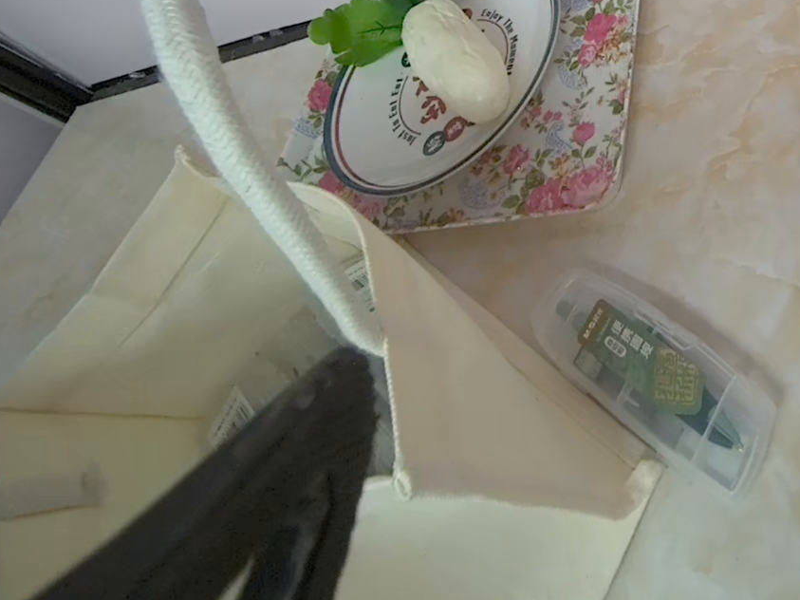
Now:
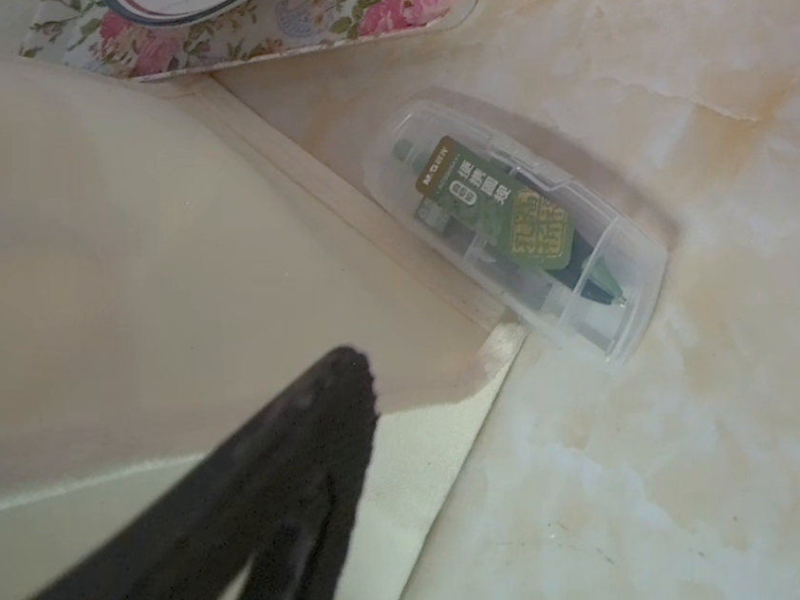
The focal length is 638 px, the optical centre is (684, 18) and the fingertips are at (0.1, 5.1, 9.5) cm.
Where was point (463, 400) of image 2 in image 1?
[615, 520]
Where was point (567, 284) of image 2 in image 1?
[697, 429]
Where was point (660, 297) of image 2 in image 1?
[770, 446]
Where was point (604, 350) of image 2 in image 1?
[725, 488]
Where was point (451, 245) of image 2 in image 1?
[604, 390]
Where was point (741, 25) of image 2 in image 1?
out of view
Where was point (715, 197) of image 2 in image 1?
out of view
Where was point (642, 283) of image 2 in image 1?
[756, 433]
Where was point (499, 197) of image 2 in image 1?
[644, 352]
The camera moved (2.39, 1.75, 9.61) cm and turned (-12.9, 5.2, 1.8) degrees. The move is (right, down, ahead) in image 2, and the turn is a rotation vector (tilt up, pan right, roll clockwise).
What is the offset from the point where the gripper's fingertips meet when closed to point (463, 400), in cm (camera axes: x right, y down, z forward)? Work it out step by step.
In image 1: (615, 520)
Lens distortion: small
Without the rotation = (615, 520) rotated by (12.9, -5.2, -1.8) degrees = (581, 326)
Parallax in x = 581 - 463 = 118 px
Pixels from centre = 581 - 684 = -103 px
Depth = (focal length * move right - pixels from centre * move ahead) / parallax = (638 * 2.39 - (-103) * 9.61) / 118 = (1524.82 - (-989.83)) / 118 = 2514.65 / 118 = 21.3 cm
Right of the camera ≈ -7.4 cm
Down from the camera ≈ 11.9 cm
From the fingertips = (right, down, depth) - fingertips = (-7.4, 11.9, 21.3) - (0.1, 5.1, 9.5) = (-7.5, 6.8, 11.8) cm
Is that point where the fingertips would close? no
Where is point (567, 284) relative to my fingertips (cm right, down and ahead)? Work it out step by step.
In image 1: (697, 429)
Lens distortion: small
Without the rotation = (697, 429) rotated by (12.9, -5.2, -1.8) degrees = (650, 250)
Parallax in x = 650 - 567 = 83 px
Pixels from centre = 650 - 684 = -34 px
Depth = (focal length * move right - pixels from centre * move ahead) / parallax = (638 * 2.39 - (-34) * 9.61) / 83 = (1524.82 - (-326.74)) / 83 = 1851.56 / 83 = 22.3 cm
Right of the camera ≈ -4.1 cm
Down from the camera ≈ 8.7 cm
From the fingertips = (right, down, depth) - fingertips = (-4.1, 8.7, 22.3) - (0.1, 5.1, 9.5) = (-4.2, 3.6, 12.8) cm
Is that point where the fingertips would close? no
